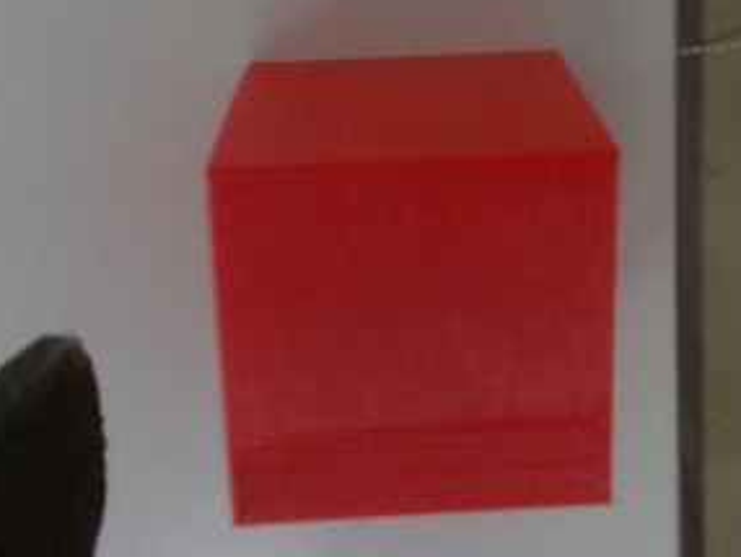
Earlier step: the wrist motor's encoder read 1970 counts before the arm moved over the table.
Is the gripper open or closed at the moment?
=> I can't tell for sure, because only one dark shape that may be a gripper finger is in view.
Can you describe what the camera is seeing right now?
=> A plain red block sits on a smooth white or light grey surface, with its top and one side in view. A dark, rounded shape pokes in at the lower left, and a dark edge with a tan area beyond it runs down the right side.
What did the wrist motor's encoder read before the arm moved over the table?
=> It read 1970 counts.
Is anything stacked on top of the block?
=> No, its top is bare.
What's the distance to the red cube seen at [413, 281] from the camera position?
=> That's 144 millimeters.
